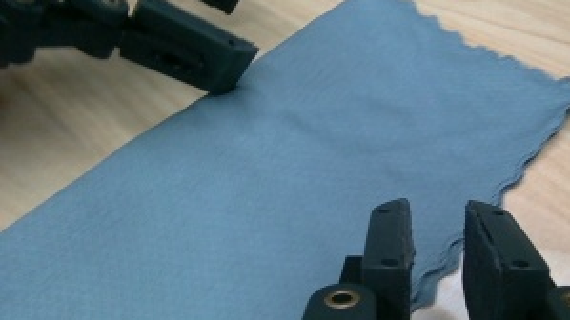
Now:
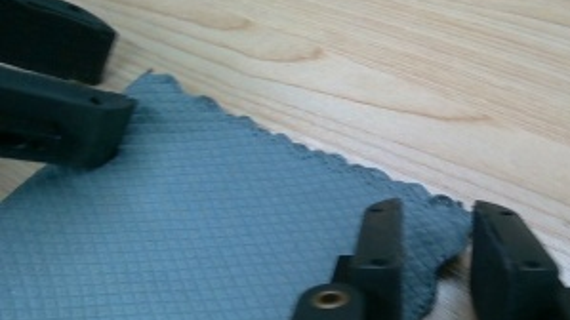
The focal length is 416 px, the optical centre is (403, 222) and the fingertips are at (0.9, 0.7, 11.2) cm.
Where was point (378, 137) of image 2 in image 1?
[519, 48]
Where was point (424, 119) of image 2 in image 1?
[551, 41]
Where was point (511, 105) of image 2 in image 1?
out of view
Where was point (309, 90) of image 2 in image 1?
[470, 17]
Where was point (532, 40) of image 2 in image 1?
out of view
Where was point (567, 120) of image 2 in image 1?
out of view
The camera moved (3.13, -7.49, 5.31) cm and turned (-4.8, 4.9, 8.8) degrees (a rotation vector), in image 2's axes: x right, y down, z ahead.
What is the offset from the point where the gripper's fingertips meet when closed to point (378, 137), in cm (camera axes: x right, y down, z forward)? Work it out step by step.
Same point in image 1: (519, 48)
Lens distortion: small
With the camera's turn undone = (519, 48) rotated by (4.8, -4.9, -8.8) degrees = (454, -5)
Disparity in y = -5 − 137 = -142 px
Pixels from centre = -5 − 222 = -227 px
Depth = (focal length × move down − pixels from centre × move ahead) / disparity = (416 × (-7.49) − (-227) × 5.31) / (-142) = (-3115.84 − (-1205.37)) / (-142) = -1910.47 / (-142) = 13.5 cm
Right of the camera = (x − centre x) × depth / focal length = (378 − 403) × 13.5 / 416 = -0.8 cm
Down from the camera = (y − centre y) × depth / focal length = (137 − 222) × 13.5 / 416 = -2.8 cm
Offset = (right, down, depth) − fingertips = (-0.8, -2.8, 13.5) − (0.9, 0.7, 11.2) = (-1.7, -3.5, 2.3) cm
Between the fingers? no
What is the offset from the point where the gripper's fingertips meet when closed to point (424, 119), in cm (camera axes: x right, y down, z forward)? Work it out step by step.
Same point in image 1: (551, 41)
Lens distortion: small
With the camera's turn undone = (551, 41) rotated by (4.8, -4.9, -8.8) degrees = (485, -16)
Disparity in y = -16 − 119 = -135 px
Pixels from centre = -16 − 222 = -238 px
Depth = (focal length × move down − pixels from centre × move ahead) / disparity = (416 × (-7.49) − (-238) × 5.31) / (-135) = (-3115.84 − (-1263.78)) / (-135) = -1852.06 / (-135) = 13.7 cm
Right of the camera = (x − centre x) × depth / focal length = (424 − 403) × 13.7 / 416 = 0.7 cm
Down from the camera = (y − centre y) × depth / focal length = (119 − 222) × 13.7 / 416 = -3.4 cm
Offset = (right, down, depth) − fingertips = (0.7, -3.4, 13.7) − (0.9, 0.7, 11.2) = (-0.2, -4.1, 2.5) cm
Between the fingers? no
